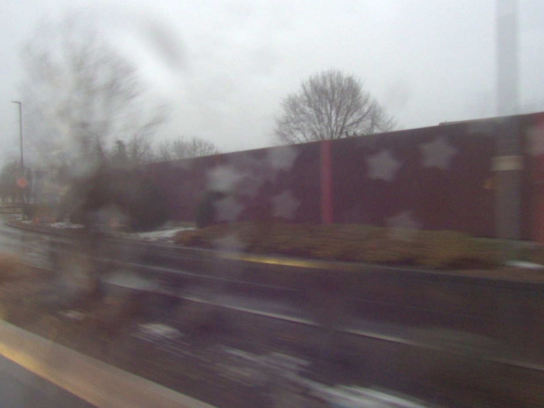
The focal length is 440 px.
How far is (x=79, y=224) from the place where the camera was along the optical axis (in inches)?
221

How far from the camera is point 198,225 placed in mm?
15463

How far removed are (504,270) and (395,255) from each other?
194 centimetres

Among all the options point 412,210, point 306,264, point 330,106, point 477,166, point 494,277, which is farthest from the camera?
point 330,106

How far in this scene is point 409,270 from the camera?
8.71 m

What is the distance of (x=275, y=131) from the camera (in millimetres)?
44087

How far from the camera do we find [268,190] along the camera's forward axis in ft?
51.6

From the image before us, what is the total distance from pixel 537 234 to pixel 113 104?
8718mm

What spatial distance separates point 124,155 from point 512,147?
6572 mm

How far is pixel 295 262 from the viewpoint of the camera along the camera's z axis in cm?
983

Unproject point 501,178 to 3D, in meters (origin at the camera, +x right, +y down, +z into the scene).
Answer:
(5.07, -0.56, 9.85)

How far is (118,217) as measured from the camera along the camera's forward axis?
552 cm

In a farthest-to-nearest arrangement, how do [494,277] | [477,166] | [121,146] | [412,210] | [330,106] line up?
1. [330,106]
2. [412,210]
3. [477,166]
4. [494,277]
5. [121,146]

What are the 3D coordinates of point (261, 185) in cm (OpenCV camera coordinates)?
(-42, -66, 1601)

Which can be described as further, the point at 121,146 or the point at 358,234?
the point at 358,234

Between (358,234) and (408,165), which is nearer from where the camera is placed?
(358,234)

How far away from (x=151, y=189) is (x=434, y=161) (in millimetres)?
7759

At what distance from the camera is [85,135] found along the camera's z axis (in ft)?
16.8

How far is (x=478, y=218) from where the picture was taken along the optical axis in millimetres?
10270

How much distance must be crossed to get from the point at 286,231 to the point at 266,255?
894mm

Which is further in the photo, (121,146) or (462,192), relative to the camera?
(462,192)

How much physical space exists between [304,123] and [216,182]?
29.4 meters

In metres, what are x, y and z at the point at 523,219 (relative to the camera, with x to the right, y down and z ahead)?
(5.38, 0.32, 9.57)
